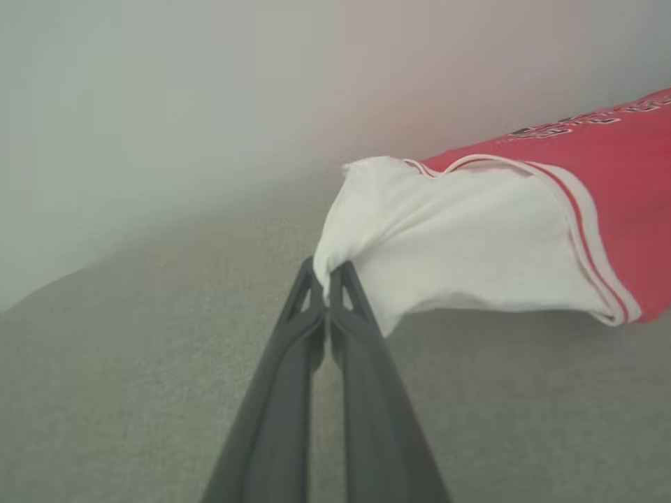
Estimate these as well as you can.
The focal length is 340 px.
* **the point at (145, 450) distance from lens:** 192mm.
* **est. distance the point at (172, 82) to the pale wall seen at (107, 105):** 76mm.
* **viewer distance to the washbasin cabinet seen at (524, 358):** Not in frame.
